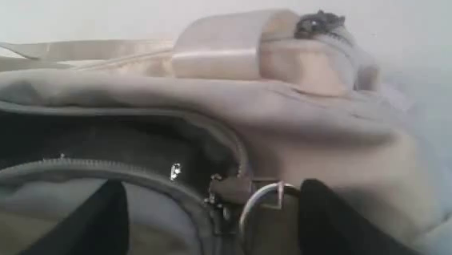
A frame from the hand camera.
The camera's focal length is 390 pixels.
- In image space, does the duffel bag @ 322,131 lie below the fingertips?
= no
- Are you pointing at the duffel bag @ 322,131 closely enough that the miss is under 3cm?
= no
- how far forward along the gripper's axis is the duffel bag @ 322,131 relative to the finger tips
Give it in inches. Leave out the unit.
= 0.5
